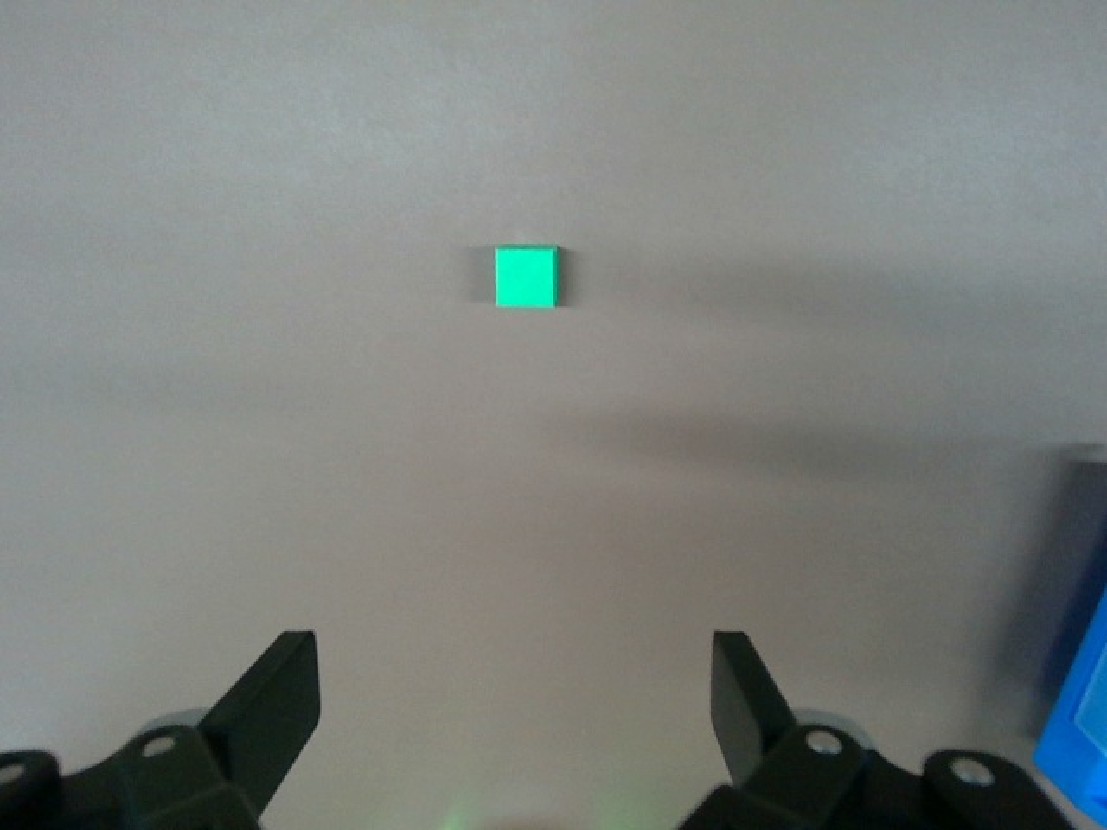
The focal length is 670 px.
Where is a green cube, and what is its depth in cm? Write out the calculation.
Position in the image: (524, 267)
Edge pixels: (526, 246), (526, 306)
Size in pixels = 306 − 246 = 60 px
Physical size ≈ 3.5 cm
Distance = focal length × physical size ÷ size in pixels = 670 × 3.5 ÷ 60 = 39.1 cm
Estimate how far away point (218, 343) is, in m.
0.457
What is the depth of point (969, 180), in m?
0.390
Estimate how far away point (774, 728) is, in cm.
11.4
